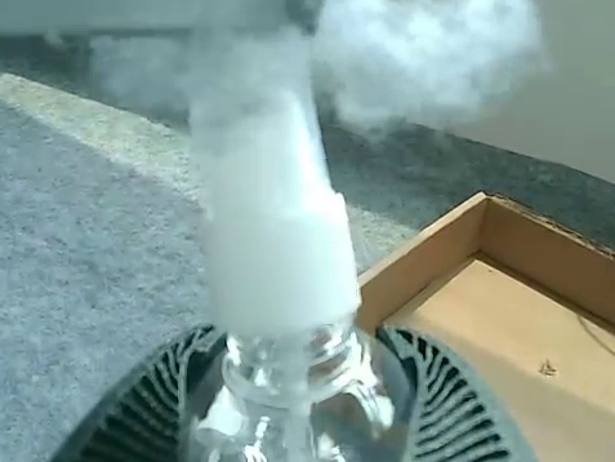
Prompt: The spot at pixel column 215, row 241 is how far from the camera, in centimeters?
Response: 9.2 centimeters

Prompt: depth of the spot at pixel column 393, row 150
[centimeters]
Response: 46.2 centimeters

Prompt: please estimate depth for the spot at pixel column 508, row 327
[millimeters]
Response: 312 millimeters

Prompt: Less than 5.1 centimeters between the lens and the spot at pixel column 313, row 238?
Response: No

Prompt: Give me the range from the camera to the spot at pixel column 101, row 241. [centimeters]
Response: 35.1 centimeters

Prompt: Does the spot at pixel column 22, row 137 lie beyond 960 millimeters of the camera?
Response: No

